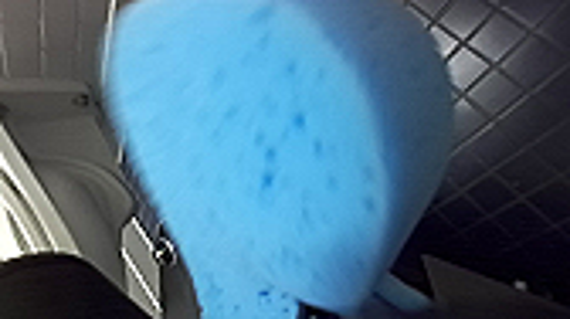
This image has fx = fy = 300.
Query: How far is the surface at 28,55 to the surface at 39,215? Tell me briefly.
Result: Roughly 40.4 centimetres in a straight line.
Query: Report the depth value at the surface at 28,55. Tell me briefly.
Result: Close to 70.0 centimetres.
Query: I need the actual distance from the surface at 35,42 to the surface at 66,147, not the on-screen one. Tell me briefly.
Result: Roughly 28.3 centimetres in a straight line.
Query: Please tell me the depth of the surface at 89,144 as seen from the camera. Tell me briefly.
Result: About 88.7 centimetres.
Query: Depth estimate for the surface at 39,215, please. Tell me briefly.
Result: The depth is 56.4 centimetres.
Query: Need to know the nearer one: the surface at 35,42 or the surface at 42,147. Tell me briefly.
Result: The surface at 35,42, I think.
Query: Find the depth of the surface at 66,147. Tell me briefly.
Result: 83.6 centimetres.
